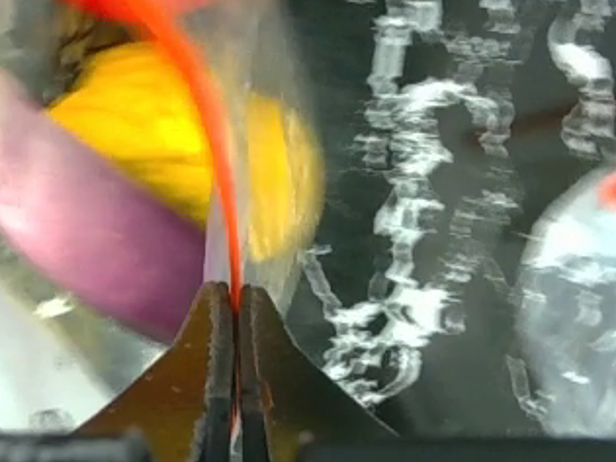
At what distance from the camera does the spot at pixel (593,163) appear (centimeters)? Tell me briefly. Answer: Looks like 42.0 centimetres.
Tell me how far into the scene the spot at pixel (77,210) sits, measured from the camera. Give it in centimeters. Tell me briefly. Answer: Estimated at 20.6 centimetres.
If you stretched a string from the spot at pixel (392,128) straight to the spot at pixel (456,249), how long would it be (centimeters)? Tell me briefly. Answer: Just about 7.6 centimetres.
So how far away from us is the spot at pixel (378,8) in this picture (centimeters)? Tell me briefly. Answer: 37.9 centimetres or so.
